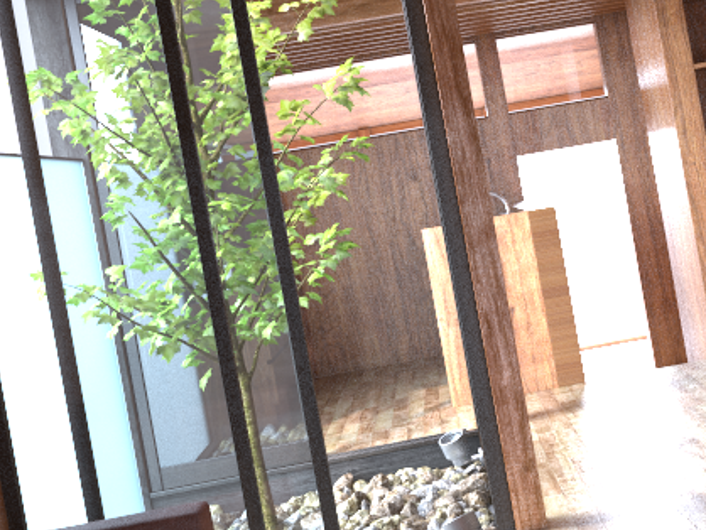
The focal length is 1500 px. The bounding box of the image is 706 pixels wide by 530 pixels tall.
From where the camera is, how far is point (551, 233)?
773 cm

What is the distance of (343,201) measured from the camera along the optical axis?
10.3 meters

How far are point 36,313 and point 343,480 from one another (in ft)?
7.56

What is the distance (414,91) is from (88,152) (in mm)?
5568

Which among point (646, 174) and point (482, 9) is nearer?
point (482, 9)

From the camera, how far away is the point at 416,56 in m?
4.85

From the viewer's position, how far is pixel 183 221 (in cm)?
489

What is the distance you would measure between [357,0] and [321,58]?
194 centimetres

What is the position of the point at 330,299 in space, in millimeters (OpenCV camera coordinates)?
(-144, 230, 10301)

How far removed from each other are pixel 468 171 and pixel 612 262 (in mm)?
7800

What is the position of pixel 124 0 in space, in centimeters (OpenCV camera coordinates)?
(-72, -84, 486)

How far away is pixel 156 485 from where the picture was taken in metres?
4.94

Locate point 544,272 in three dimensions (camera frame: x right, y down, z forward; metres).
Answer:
(0.99, 0.04, 7.74)

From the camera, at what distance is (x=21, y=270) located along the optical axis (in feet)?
16.2

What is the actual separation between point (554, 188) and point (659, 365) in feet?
8.49

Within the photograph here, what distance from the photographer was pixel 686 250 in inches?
315

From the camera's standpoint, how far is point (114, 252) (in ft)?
16.1

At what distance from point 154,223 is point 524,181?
25.5 feet

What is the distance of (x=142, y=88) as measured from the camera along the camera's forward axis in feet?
16.0
